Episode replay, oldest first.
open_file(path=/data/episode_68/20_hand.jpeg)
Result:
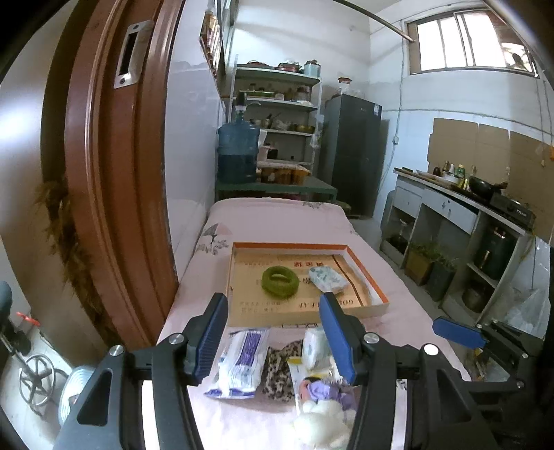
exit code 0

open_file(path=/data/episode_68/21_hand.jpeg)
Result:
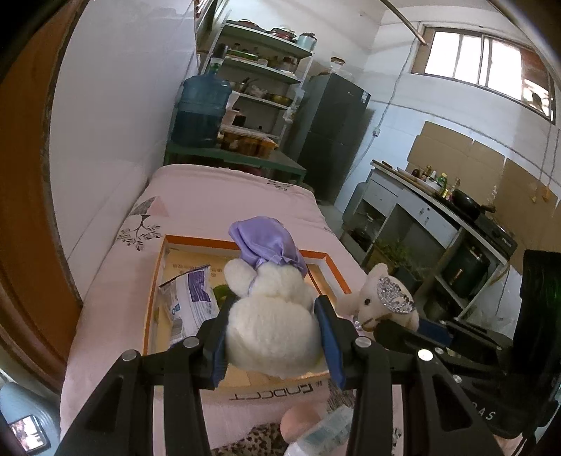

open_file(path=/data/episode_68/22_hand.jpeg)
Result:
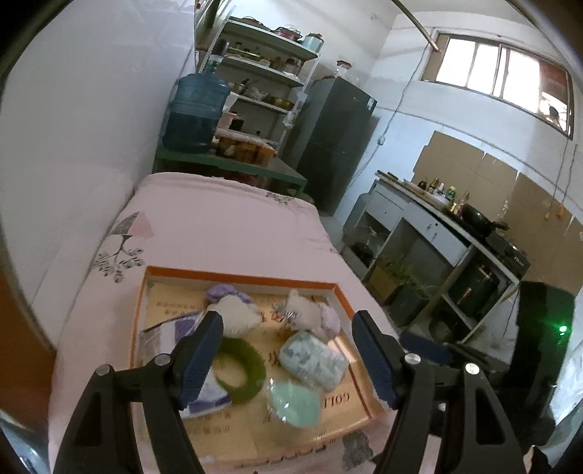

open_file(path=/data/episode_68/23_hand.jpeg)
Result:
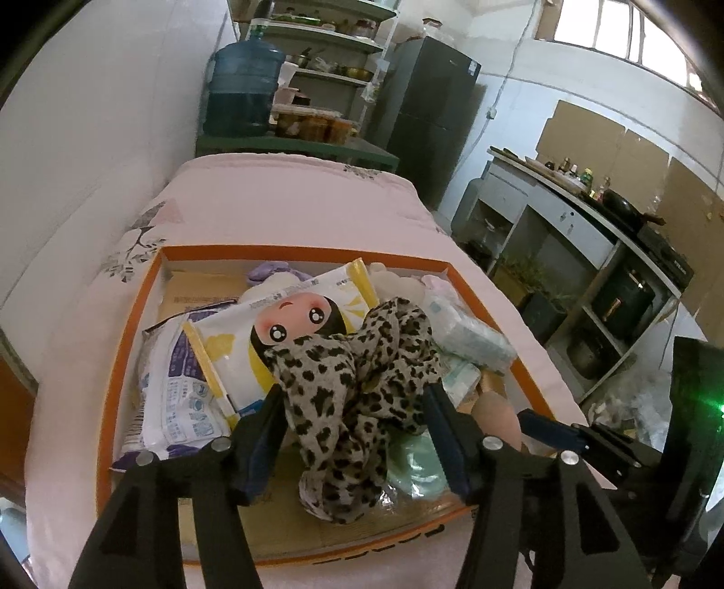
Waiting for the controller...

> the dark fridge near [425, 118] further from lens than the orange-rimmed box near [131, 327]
yes
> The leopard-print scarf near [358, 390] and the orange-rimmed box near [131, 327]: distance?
0.15 meters
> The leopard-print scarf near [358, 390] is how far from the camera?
0.11 meters
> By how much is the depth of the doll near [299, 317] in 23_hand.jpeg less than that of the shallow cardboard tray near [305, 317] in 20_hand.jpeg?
0.19 meters
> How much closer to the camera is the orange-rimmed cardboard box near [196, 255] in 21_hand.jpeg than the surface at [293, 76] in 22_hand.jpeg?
1.35 meters
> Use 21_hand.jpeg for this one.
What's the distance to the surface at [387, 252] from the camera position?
1.39 meters
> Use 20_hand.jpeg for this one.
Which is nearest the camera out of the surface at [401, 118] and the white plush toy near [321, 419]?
the white plush toy near [321, 419]
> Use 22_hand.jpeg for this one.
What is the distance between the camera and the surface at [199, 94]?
0.77 meters
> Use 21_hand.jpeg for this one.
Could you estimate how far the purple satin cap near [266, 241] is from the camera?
0.14 meters
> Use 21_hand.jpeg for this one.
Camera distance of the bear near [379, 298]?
0.13 meters
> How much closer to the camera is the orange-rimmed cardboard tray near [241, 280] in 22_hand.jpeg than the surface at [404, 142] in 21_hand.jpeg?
1.40 meters
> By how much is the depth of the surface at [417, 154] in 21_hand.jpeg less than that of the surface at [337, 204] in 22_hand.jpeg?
1.05 meters
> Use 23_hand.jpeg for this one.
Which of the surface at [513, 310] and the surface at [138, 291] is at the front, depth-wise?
the surface at [138, 291]
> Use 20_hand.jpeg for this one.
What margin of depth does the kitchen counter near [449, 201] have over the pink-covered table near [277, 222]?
0.26 meters
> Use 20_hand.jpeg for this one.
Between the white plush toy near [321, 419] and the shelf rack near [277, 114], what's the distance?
2.69 meters
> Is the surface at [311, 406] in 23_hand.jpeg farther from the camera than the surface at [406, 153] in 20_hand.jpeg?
no
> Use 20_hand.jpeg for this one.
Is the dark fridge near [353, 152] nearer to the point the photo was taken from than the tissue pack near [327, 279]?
no
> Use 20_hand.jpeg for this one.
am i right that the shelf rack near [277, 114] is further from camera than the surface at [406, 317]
yes
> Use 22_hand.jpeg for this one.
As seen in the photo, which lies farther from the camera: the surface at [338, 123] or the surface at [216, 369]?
the surface at [338, 123]
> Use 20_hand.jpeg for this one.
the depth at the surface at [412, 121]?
1.69 meters
